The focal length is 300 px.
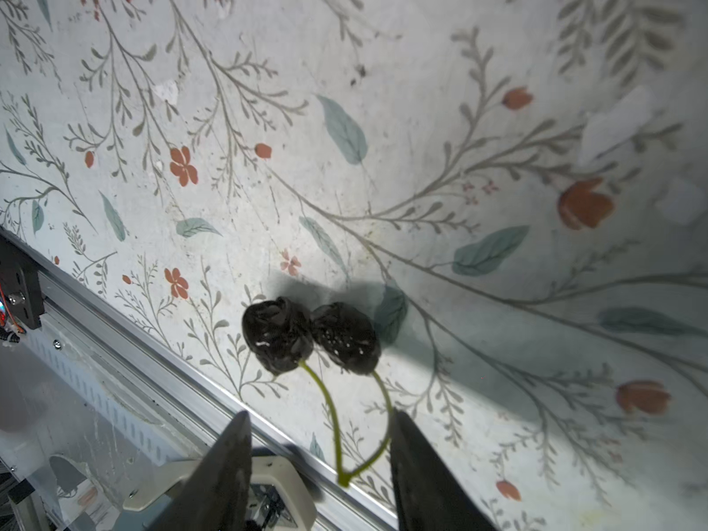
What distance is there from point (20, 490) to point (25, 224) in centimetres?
57.0

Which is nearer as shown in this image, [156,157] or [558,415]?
[558,415]

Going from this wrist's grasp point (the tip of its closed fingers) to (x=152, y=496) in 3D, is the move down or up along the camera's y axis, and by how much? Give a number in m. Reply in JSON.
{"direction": "down", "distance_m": 0.102}

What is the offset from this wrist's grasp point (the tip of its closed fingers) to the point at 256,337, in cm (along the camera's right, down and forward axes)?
(-2.8, -2.1, 2.2)

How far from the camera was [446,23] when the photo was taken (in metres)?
0.085

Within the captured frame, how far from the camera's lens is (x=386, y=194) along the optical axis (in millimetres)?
105

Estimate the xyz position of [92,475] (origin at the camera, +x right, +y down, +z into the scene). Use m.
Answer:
(-0.301, 0.226, 0.316)

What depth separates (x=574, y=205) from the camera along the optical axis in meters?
0.088

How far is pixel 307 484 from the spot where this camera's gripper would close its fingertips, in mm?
106

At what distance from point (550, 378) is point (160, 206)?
0.183 metres

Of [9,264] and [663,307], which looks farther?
[9,264]

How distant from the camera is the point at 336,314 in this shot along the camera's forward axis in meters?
0.118

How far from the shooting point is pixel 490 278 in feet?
0.334

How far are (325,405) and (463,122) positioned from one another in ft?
0.415

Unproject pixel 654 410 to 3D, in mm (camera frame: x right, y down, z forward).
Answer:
(86, 39, 97)

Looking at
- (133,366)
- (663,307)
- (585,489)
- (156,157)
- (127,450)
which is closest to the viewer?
(663,307)

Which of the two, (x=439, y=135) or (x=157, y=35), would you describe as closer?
(x=439, y=135)

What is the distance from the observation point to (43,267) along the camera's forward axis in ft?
0.744

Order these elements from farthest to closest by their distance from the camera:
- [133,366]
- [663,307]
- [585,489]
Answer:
[133,366], [585,489], [663,307]

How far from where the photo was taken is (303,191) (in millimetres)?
116

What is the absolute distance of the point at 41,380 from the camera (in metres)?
0.296

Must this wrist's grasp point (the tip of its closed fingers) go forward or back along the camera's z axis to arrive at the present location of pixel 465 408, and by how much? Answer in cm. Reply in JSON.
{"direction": "forward", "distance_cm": 2.4}

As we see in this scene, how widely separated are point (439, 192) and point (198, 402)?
0.196 metres

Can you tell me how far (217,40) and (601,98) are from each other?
0.125 m

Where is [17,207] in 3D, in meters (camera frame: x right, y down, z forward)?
(-0.267, -0.043, 0.207)

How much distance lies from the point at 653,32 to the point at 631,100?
0.50 inches

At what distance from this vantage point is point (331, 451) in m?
0.154
